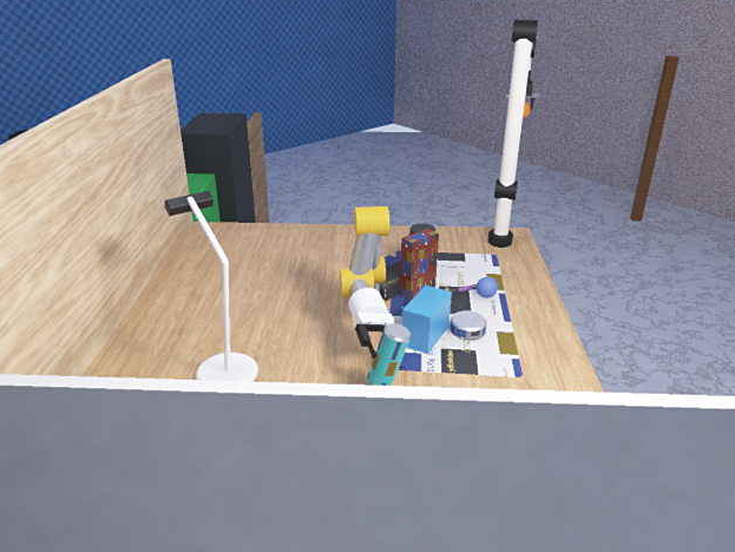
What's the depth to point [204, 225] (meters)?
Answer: 1.18 m.
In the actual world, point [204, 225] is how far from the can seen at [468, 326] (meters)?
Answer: 0.64 m.
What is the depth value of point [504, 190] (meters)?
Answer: 1.82 m.
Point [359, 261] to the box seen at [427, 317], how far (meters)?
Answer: 0.20 m.
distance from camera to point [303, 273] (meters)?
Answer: 1.75 m.
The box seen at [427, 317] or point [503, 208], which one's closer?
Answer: The box seen at [427, 317].
